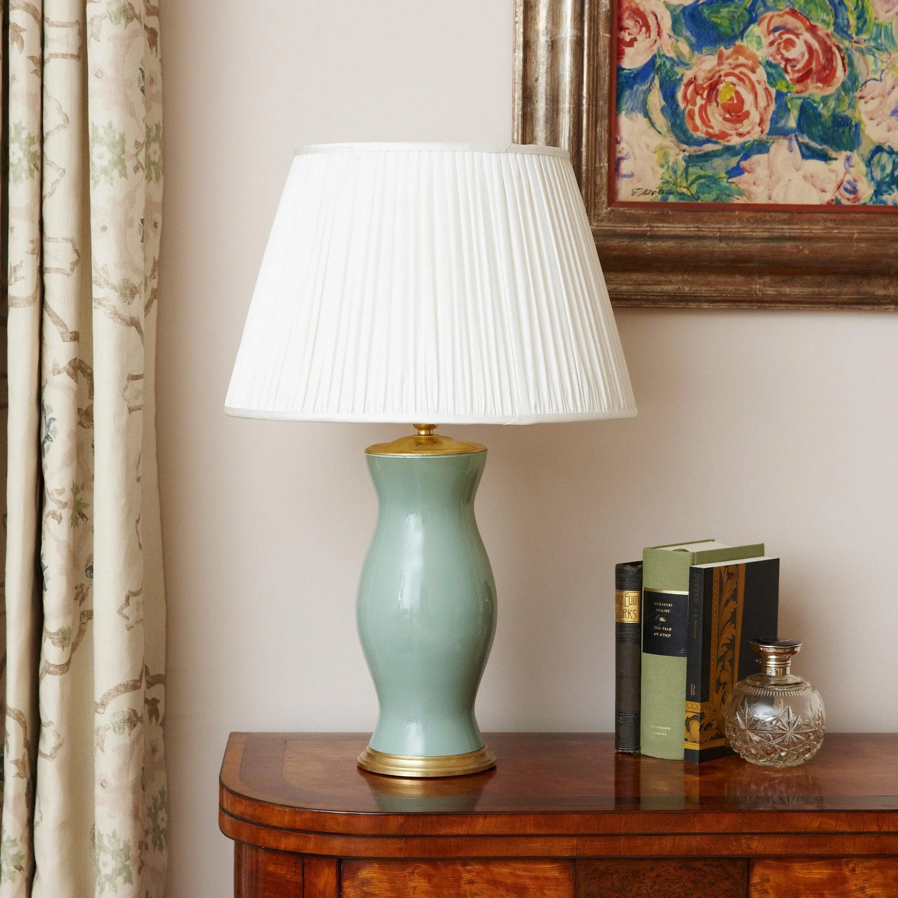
Prompt: Width of the table lamp greater than 0.7 m? Write 1 for yes and 0 for no.
Response: 0

Prompt: 0.054 m: is the cut crystal decanter wider than that? Write 1 for yes and 0 for no.
Response: 1

Prompt: Give me a length estimate for the black book at pixel (723, 644). No need to be exact.
Response: 0.2 m

Prompt: In this picture, how far from the camera is the table lamp? No need to be exact.
Response: 1.5 m

Prompt: Let me know the length of the green cloth book at pixel (671, 637). No need to be exact.
Response: 0.2 m

Prompt: Guess the length of the table lamp. No need to be exact.
Response: 0.6 m

Prompt: Report the point-to-point distance between the table lamp at pixel (427, 354) and the cut crystal decanter at pixel (775, 710). No need to be exact.
Response: 0.5 m

